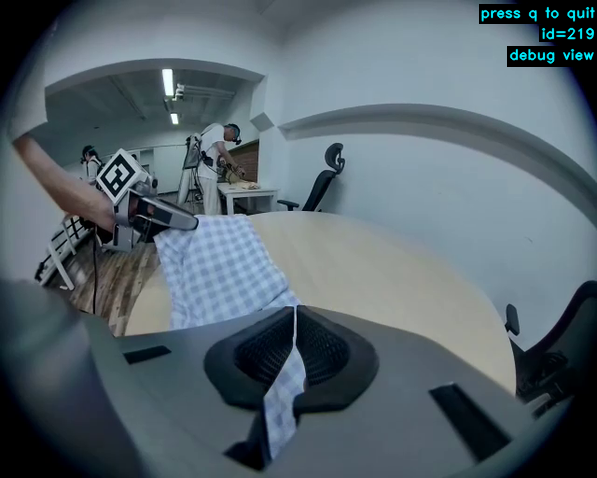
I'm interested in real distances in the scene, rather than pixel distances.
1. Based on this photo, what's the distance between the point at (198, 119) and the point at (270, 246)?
273.6 inches
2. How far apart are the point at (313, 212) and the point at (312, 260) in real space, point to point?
19.3 inches
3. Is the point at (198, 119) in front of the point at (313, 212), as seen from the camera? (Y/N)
N
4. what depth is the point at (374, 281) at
11.6 inches
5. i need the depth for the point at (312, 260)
14.0 inches
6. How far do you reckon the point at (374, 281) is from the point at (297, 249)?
8.5 inches
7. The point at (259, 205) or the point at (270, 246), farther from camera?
The point at (259, 205)
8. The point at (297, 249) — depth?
15.7 inches
